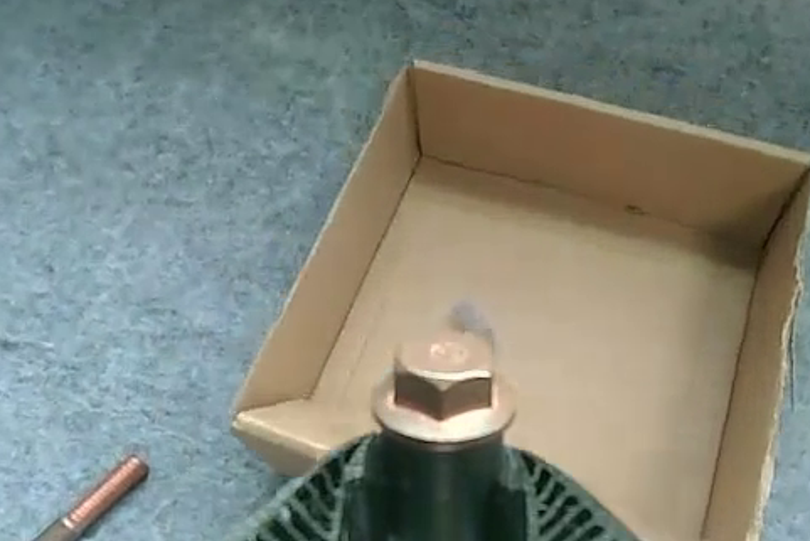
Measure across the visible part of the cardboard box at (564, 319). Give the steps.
Real size: about 15.7 cm
Endpoints: (317, 243), (781, 387)
Size in the image = sqrt((781 - 317)^2 + (387 - 243)^2) = 486 px
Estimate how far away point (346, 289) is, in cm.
28.7
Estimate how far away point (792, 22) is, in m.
0.359
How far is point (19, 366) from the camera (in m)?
0.291
